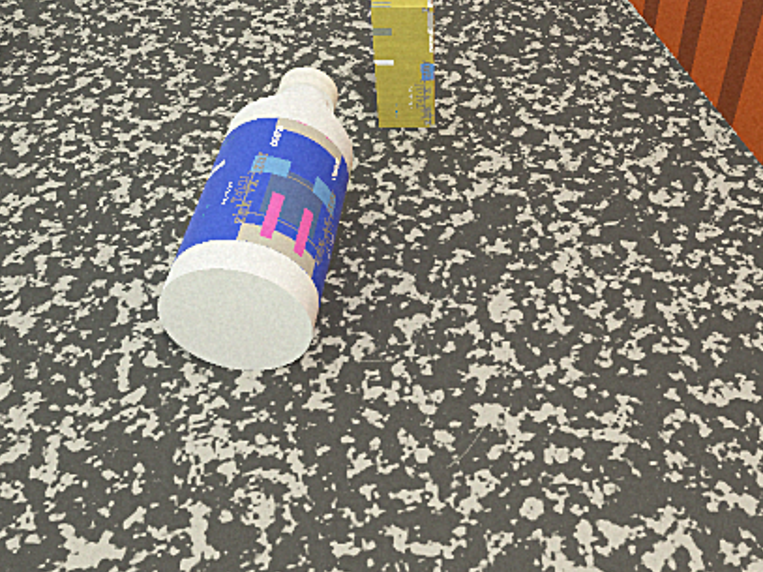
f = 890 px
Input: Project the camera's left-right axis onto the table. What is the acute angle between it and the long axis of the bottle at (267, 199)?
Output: 83 deg
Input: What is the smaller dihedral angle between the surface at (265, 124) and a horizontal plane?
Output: 7 deg
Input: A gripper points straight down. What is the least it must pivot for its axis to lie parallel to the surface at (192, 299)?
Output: 0 deg
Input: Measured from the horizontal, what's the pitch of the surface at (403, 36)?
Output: 90 deg
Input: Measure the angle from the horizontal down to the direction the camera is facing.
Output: 47 deg
